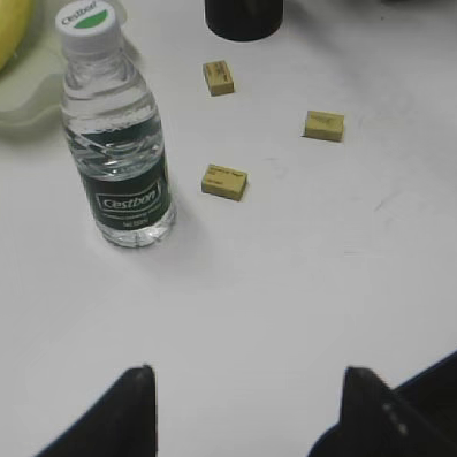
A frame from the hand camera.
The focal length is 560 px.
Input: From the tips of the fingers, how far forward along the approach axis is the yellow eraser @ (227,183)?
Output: 327mm.
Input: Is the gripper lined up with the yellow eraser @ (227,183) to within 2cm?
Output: No.
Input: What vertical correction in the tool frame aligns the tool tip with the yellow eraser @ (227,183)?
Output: 29mm down.
